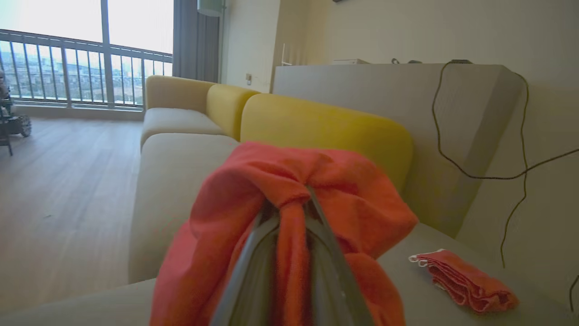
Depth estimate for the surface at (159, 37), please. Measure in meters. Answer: 3.116
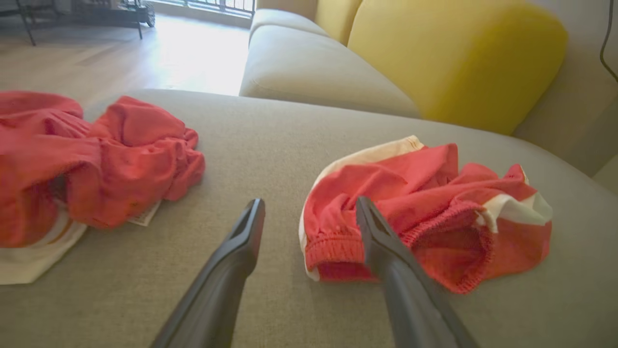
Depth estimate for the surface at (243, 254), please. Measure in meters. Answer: 0.077
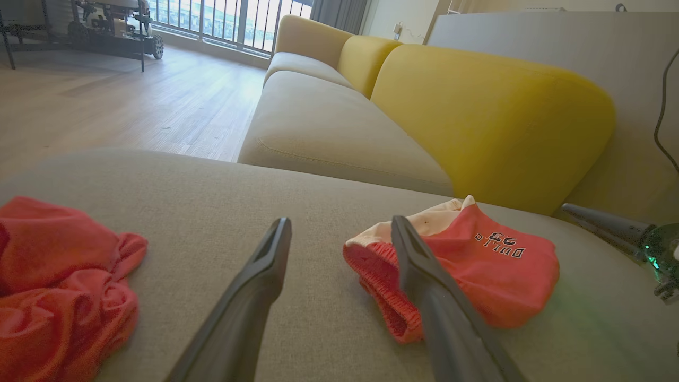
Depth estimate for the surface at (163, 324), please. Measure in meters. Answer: 0.170
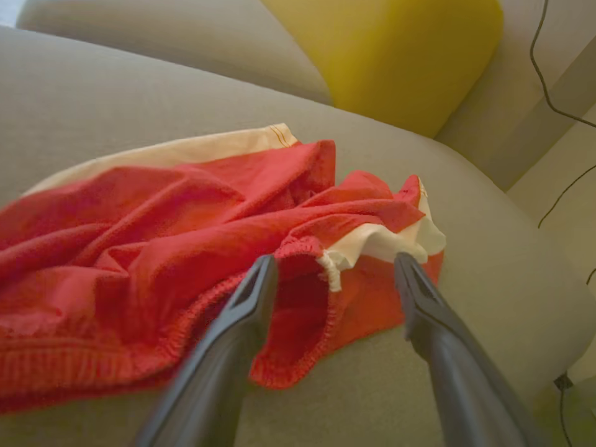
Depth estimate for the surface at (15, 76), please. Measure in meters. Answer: 0.259
